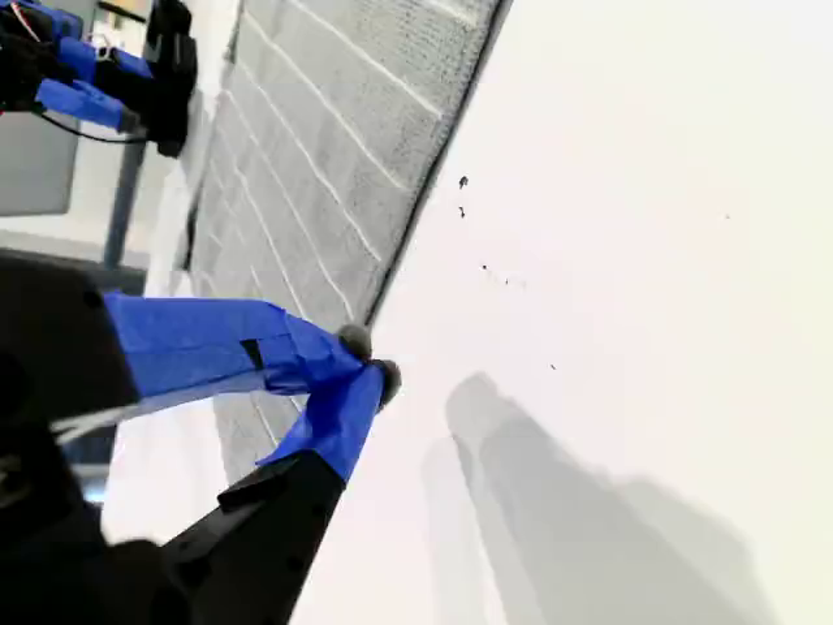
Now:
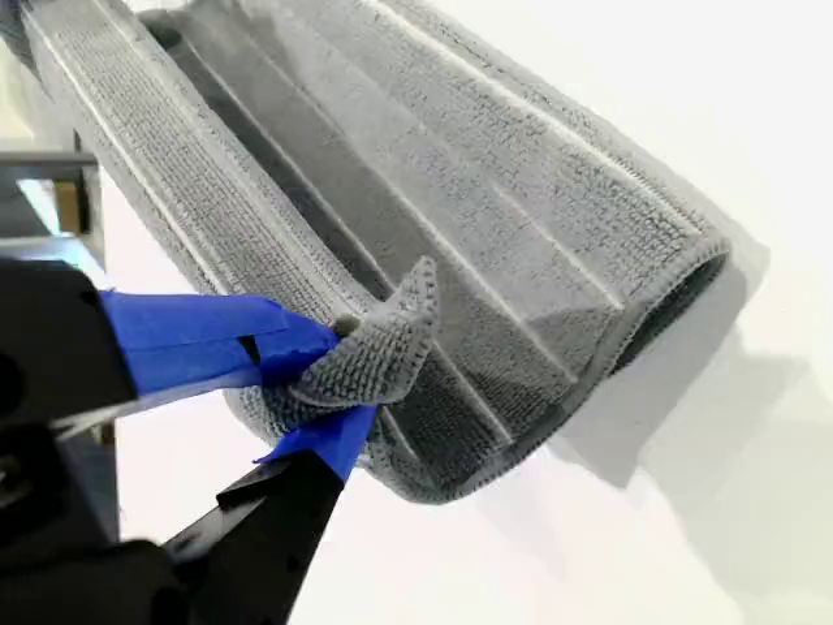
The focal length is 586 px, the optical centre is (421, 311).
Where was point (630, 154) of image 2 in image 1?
hidden
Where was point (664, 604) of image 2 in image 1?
out of view
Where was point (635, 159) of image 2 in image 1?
hidden
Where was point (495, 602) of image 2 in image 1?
out of view
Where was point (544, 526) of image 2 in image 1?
out of view
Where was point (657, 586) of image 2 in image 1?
out of view
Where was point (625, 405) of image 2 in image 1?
hidden
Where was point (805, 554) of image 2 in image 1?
out of view
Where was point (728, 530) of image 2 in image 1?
out of view
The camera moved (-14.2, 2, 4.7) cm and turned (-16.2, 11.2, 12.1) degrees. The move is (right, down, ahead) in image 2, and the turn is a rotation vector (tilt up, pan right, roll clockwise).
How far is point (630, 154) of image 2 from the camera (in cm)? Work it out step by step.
Same point in image 1: hidden, so can't triangulate
Depth ~ 15.7 cm
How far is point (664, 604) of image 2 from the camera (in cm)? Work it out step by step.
Same point in image 1: out of view, so can't triangulate
Depth ~ 19.3 cm
